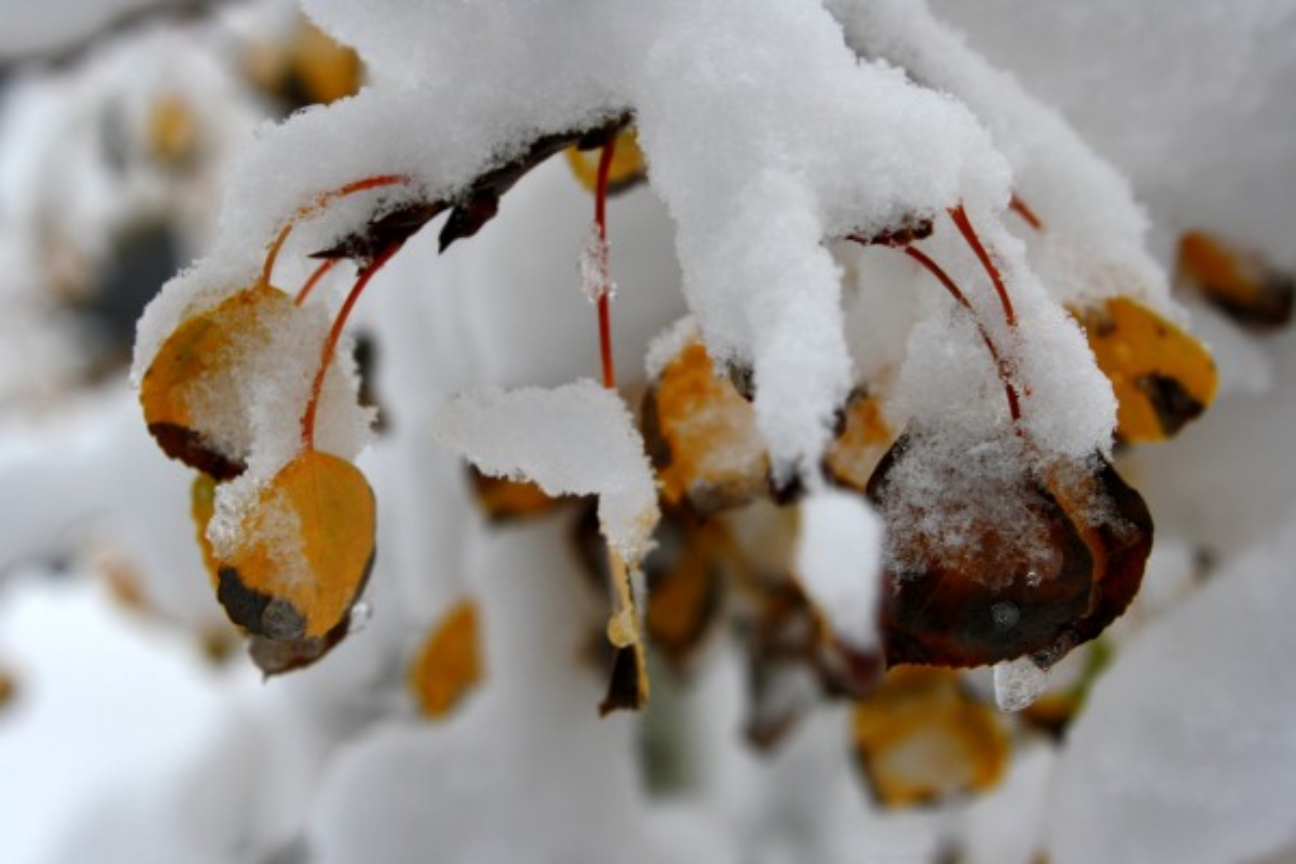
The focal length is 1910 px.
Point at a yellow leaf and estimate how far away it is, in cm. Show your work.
Position in the image: (204, 374)
Opposite edges: (171, 456), (258, 284)
Size in pixels = √((258 − 171)² + (456 − 284)²) = 193 px
True size ≈ 3.3 cm
Distance = focal length × true size / size in pixels = 1910 × 3.3 / 193 = 32.7 cm
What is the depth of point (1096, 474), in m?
0.31
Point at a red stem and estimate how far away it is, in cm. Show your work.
Position in the image: (605, 271)
Opposite edges: (608, 137), (608, 387)
Size in pixels = 387 − 137 = 250 px
True size ≈ 4.6 cm
Distance = focal length × true size / size in pixels = 1910 × 4.6 / 250 = 35.1 cm
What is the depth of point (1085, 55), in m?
0.39
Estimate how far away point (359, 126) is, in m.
0.33
